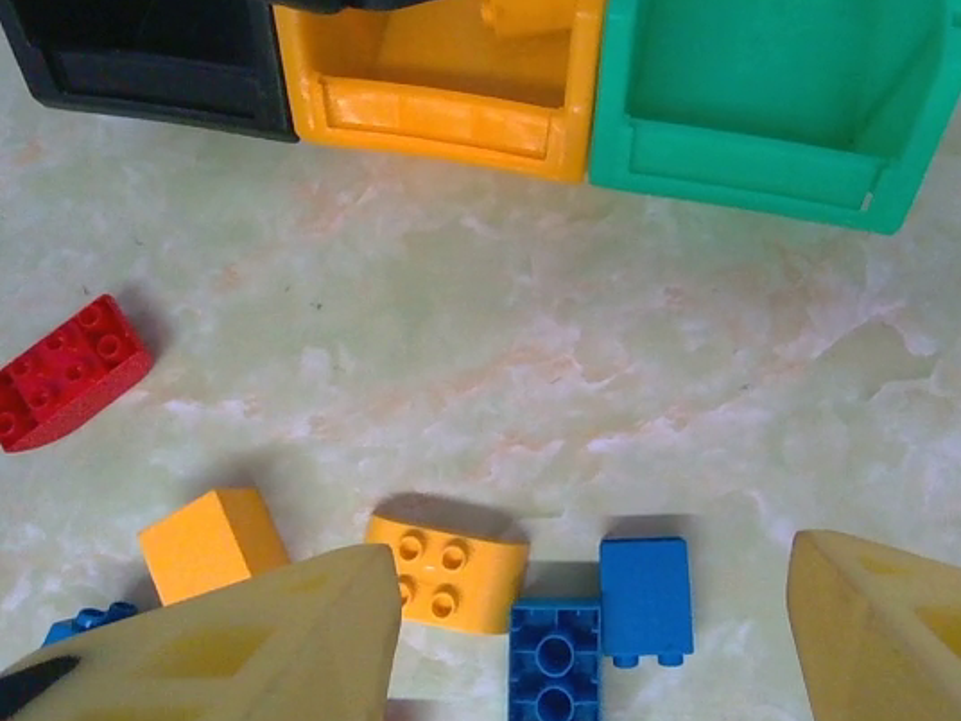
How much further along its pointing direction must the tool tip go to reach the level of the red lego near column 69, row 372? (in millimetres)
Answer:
167mm
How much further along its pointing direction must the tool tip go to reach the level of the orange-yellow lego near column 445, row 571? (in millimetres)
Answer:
114mm
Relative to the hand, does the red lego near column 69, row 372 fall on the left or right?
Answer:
left
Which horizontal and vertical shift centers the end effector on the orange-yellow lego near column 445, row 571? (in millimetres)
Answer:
left: 49mm, then down: 120mm
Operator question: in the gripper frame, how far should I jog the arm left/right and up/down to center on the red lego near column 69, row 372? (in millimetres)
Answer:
left: 204mm, then down: 70mm
